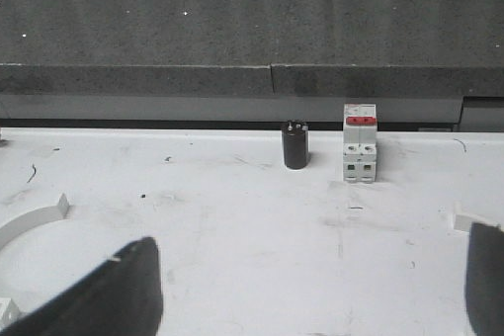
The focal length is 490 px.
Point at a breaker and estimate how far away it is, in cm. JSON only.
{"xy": [358, 147], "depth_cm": 52.9}
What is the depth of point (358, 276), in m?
0.445
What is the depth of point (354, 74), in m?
0.563
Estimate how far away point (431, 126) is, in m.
0.613
